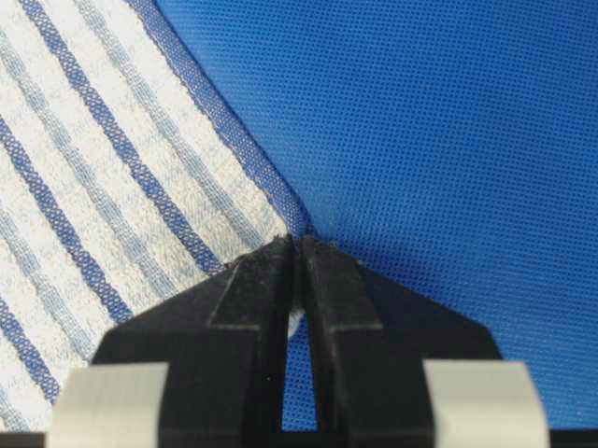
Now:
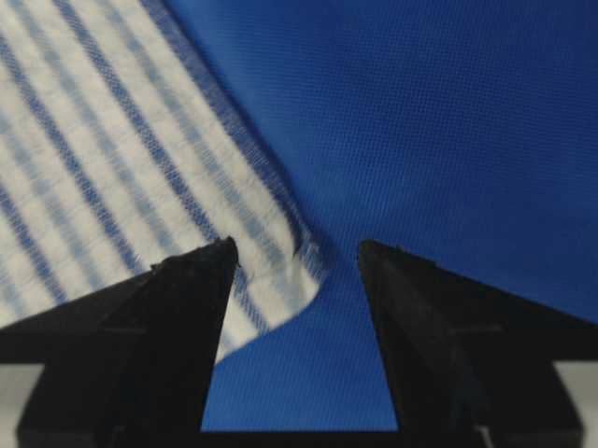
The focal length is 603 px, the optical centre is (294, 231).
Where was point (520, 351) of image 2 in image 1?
on the gripper
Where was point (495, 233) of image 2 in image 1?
[530, 243]
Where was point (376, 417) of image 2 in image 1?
out of view
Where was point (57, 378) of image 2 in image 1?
on the gripper
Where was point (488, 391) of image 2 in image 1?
on the gripper
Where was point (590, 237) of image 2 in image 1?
out of view
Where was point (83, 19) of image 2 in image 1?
out of view
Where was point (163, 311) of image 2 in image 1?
on the gripper
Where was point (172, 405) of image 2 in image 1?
on the gripper
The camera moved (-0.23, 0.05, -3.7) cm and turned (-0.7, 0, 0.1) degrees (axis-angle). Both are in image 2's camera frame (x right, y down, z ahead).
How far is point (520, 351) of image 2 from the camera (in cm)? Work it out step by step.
In image 1: it moves with the camera, so can't triangulate
Depth by eye ~ 8.1 cm
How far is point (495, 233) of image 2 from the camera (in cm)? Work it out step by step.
In image 1: (530, 243)
Lens distortion: small
Corrected for the turn = (530, 243) rotated by (0.7, 0, -0.1) degrees = (530, 235)
Disparity in x = 530 - 495 = 35 px
Pixels from centre = 530 - 294 = 236 px
Depth = (focal length * move right - pixels from centre * move ahead) / disparity = (603 * (-0.23) - 236 * (-3.7)) / 35 = (-138.69 - (-873.2)) / 35 = 734.51 / 35 = 21.0 cm
